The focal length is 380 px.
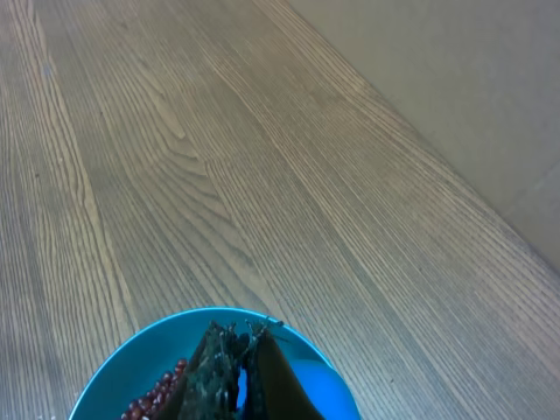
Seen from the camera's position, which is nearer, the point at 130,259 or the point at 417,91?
the point at 130,259

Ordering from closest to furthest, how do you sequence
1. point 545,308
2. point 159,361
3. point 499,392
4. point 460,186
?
point 159,361 → point 499,392 → point 545,308 → point 460,186

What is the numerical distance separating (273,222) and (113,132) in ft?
0.76

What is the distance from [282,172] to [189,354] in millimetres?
227

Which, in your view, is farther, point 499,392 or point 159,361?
point 499,392

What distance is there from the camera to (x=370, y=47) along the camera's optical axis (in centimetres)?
49.0

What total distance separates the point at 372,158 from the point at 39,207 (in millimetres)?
375

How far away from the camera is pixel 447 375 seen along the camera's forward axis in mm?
324

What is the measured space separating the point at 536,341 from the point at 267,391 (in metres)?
0.37

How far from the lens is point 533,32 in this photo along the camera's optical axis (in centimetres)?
31.8

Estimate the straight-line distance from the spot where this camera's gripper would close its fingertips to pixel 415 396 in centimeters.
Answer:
27.4

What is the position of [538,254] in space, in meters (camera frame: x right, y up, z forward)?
(0.252, -0.044, 0.390)

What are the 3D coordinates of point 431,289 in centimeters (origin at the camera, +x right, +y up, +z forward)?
(13.9, -7.4, 36.3)

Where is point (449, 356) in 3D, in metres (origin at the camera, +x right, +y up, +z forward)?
(0.143, -0.124, 0.332)

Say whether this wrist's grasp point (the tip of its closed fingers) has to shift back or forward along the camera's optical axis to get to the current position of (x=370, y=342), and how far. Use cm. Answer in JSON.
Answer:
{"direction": "forward", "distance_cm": 23.9}

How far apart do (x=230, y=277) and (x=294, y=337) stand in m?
0.14

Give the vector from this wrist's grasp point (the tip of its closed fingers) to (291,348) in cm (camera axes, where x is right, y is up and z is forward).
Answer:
(1.5, -5.3, 14.5)

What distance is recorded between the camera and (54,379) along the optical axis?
0.30m

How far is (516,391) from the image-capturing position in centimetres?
32.1

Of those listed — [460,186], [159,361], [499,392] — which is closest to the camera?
[159,361]

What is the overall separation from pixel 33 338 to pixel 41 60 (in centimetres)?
41.0

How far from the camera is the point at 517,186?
0.38 m

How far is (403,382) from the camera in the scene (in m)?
0.32

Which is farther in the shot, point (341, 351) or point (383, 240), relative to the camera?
point (383, 240)

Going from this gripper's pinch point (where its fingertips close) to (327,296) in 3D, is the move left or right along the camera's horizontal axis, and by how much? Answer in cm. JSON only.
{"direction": "right", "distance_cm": 5.1}

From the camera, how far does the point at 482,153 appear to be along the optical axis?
15.94 inches

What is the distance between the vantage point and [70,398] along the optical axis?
0.963 ft
